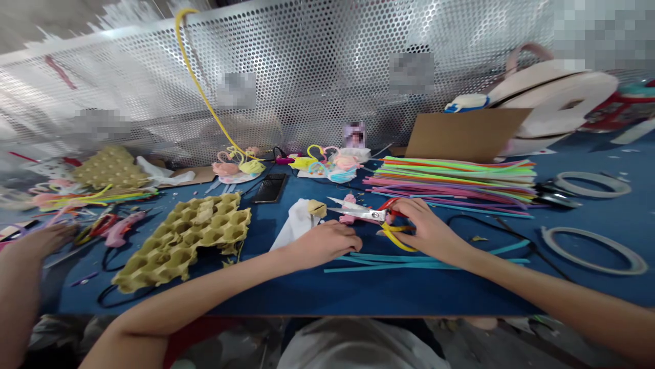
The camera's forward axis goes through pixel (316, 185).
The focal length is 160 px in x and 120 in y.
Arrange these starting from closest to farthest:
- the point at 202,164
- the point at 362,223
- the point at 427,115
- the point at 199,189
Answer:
the point at 362,223 → the point at 427,115 → the point at 199,189 → the point at 202,164

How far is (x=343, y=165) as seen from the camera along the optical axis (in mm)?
498

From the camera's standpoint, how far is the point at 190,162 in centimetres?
71.1

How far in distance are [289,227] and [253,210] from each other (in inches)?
5.49

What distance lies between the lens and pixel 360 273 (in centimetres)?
27.0

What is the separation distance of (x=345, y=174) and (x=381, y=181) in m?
0.099

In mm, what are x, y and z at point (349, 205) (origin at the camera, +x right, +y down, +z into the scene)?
(48, 40, 237)

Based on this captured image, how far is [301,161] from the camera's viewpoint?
1.737 ft

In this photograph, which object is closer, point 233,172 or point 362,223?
point 362,223

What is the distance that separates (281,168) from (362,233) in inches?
16.66

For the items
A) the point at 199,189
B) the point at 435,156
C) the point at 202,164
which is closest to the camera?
the point at 435,156

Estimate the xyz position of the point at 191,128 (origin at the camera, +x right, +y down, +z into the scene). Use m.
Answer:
(-0.449, -0.272, 0.581)

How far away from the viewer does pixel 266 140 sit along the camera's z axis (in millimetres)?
616

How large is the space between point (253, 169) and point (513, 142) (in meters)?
0.736

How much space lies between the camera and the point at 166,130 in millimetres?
568

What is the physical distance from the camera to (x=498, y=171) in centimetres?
37.8

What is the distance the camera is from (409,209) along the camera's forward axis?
0.842ft

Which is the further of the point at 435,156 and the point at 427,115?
the point at 435,156

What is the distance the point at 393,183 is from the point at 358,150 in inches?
8.38

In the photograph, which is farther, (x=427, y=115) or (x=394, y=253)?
(x=427, y=115)

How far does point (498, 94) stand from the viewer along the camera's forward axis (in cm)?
38.2

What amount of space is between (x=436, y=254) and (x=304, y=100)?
57.6 centimetres

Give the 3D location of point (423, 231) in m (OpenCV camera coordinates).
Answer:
(0.156, 0.090, 0.235)
